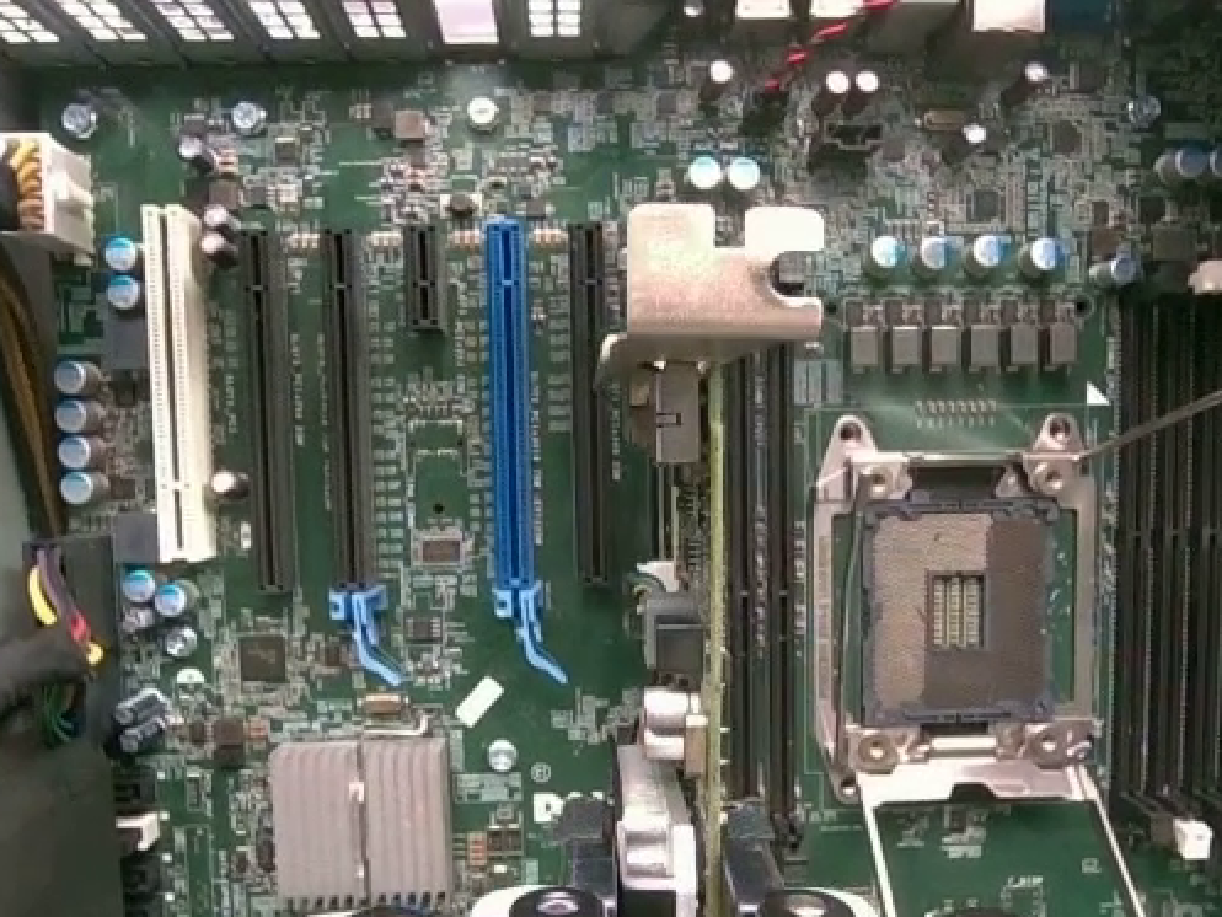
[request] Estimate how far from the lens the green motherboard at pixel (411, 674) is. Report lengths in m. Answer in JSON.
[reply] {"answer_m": 0.253}
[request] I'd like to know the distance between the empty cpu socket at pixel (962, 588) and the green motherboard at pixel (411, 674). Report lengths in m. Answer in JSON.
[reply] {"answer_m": 0.147}
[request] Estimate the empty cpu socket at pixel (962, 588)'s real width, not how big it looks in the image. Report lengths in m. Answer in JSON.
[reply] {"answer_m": 0.077}
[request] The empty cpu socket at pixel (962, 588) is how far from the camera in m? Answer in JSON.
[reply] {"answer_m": 0.255}
